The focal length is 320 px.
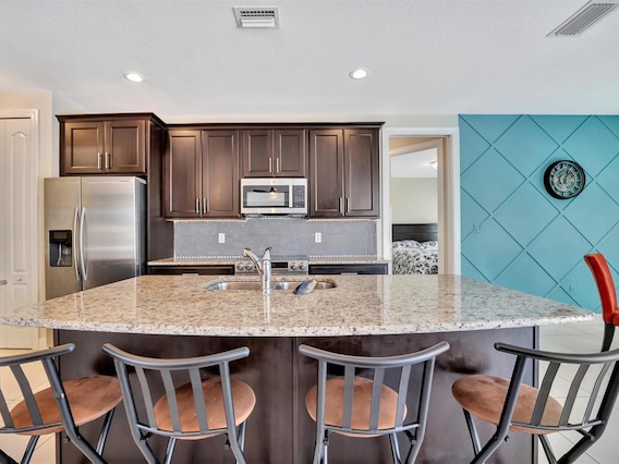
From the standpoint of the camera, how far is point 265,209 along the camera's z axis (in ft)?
11.6

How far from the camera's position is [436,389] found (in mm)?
1406

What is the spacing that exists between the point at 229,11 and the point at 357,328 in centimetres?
208

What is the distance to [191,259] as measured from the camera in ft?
12.2

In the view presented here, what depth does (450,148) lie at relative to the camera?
3.97 metres

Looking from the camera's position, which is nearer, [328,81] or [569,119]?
[328,81]

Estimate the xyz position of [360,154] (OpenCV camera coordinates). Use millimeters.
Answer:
(575, -891, 3666)

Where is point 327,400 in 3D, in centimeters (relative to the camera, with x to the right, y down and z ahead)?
(6, 61, 115)

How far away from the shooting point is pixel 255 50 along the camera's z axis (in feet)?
8.01

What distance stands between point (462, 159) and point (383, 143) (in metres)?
1.01

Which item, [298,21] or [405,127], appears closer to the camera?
[298,21]

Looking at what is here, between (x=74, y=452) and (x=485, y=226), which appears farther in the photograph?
(x=485, y=226)

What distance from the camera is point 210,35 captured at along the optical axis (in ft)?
7.36

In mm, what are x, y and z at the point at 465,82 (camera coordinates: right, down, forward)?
(1489, -1430, 3092)

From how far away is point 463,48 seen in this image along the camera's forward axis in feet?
8.17

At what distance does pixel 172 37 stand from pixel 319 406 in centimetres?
254

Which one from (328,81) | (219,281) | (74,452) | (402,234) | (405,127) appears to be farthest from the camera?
(402,234)

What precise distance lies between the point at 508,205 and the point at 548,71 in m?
1.59

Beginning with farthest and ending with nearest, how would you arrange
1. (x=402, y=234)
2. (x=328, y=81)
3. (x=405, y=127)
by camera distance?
(x=402, y=234)
(x=405, y=127)
(x=328, y=81)

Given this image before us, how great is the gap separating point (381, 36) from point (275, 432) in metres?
2.54

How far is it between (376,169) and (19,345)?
421 cm

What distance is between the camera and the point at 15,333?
3113 mm

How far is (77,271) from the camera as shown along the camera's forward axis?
2.97 meters
